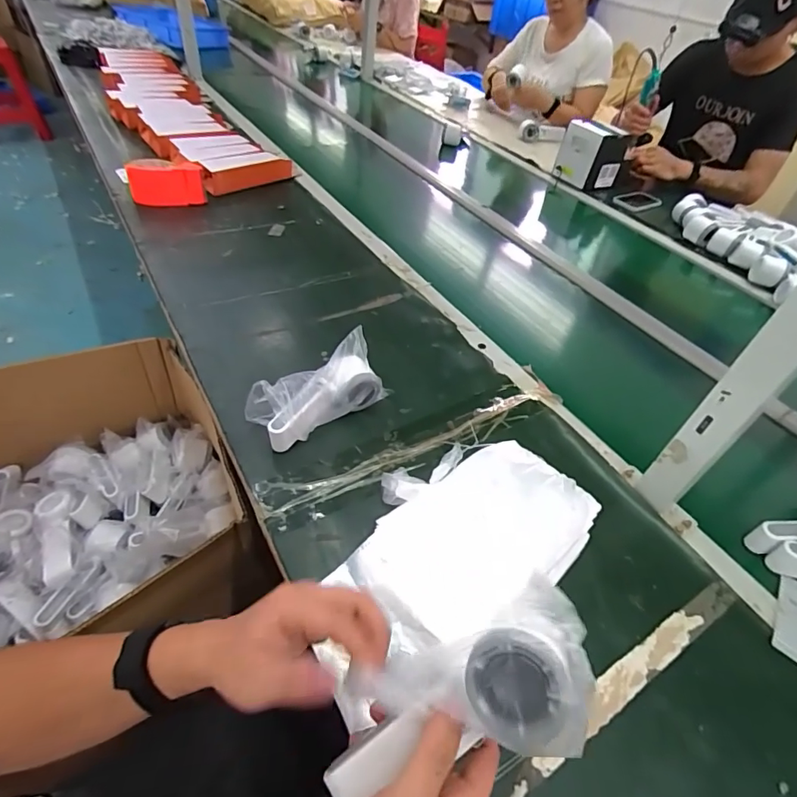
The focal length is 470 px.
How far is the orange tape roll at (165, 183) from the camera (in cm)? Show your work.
Endpoints: (127, 182), (203, 182)
Real span ≈ 15.7 cm
Apparent span = 203 − 127 = 76 px
Distance = focal length × real span ÷ apparent span = 470 × 15.7 ÷ 76 = 97.1 cm
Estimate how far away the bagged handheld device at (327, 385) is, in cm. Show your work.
Endpoints: (245, 418), (367, 351)
Real span ≈ 17.9 cm
Apparent span = √((367 − 245)² + (418 − 351)²) = 139 px
Distance = focal length × real span ÷ apparent span = 470 × 17.9 ÷ 139 = 60.5 cm
